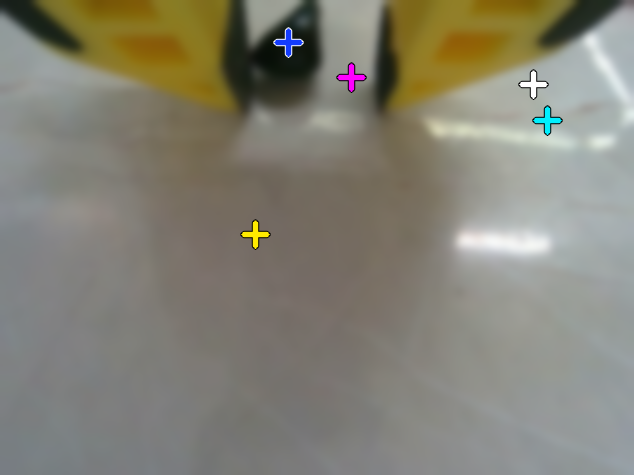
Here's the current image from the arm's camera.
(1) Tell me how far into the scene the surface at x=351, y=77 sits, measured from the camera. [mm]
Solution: About 97 mm from the camera.
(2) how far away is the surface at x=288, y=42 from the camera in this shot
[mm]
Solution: It's about 89 mm away.
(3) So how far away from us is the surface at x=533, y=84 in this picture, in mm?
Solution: The camera is 99 mm from the surface at x=533, y=84.
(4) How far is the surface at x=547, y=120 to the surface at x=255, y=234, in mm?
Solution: Estimated: 74 mm.
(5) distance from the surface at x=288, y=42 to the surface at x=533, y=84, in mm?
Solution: My estimate is 63 mm.
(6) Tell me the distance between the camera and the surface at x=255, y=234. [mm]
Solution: It's about 72 mm away.
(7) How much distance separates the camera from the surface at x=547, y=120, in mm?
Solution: Roughly 92 mm from the viewpoint.
